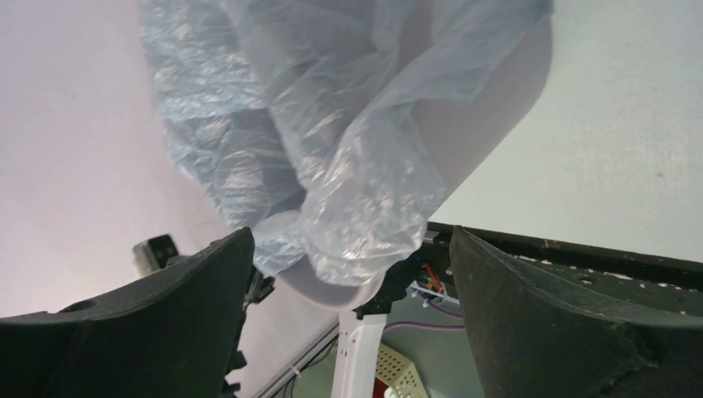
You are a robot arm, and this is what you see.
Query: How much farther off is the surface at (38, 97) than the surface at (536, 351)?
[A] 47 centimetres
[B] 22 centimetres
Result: A
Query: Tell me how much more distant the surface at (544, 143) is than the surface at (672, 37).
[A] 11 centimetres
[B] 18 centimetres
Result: A
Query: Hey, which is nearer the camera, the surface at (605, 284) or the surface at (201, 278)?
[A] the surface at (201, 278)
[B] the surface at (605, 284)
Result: A
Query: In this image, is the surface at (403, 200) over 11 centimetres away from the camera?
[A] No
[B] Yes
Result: B
